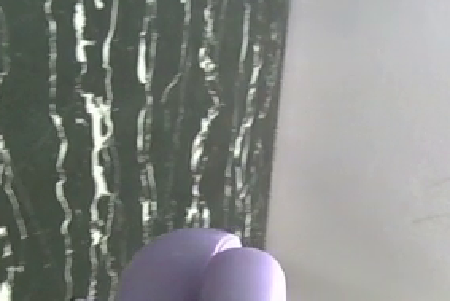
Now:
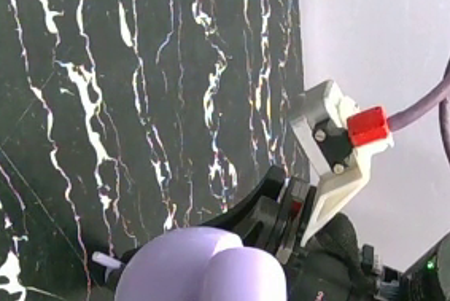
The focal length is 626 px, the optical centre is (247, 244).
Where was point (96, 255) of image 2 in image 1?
[79, 292]
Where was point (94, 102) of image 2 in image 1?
[104, 135]
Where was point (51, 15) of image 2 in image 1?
[83, 43]
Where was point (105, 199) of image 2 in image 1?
[96, 235]
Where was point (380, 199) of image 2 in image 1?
[325, 263]
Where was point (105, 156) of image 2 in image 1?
[104, 191]
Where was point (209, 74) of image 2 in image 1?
[202, 118]
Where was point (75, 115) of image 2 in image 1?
[85, 147]
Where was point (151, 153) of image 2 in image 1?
[142, 192]
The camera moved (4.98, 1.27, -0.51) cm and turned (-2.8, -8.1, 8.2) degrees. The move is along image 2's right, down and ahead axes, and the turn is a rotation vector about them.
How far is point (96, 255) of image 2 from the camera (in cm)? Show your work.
Match in image 1: (79, 292)
Lens distortion: small
Without the rotation = (79, 292) rotated by (2.8, 8.1, -8.2) degrees = (177, 277)
Disparity in x = 177 − 96 = 81 px
Pixels from centre = 177 − 247 = -70 px
Depth = (focal length × move right − pixels from centre × move ahead) / disparity = (626 × 4.98 − (-70) × (-0.51)) / 81 = (3117.48 − 35.7) / 81 = 3081.78 / 81 = 38.0 cm
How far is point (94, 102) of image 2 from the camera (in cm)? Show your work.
Match in image 1: (104, 135)
Lens distortion: small
Without the rotation = (104, 135) rotated by (2.8, 8.1, -8.2) degrees = (178, 121)
Disparity in x = 178 − 94 = 84 px
Pixels from centre = 178 − 247 = -69 px
Depth = (focal length × move right − pixels from centre × move ahead) / disparity = (626 × 4.98 − (-69) × (-0.51)) / 84 = (3117.48 − 35.19) / 84 = 3082.29 / 84 = 36.7 cm
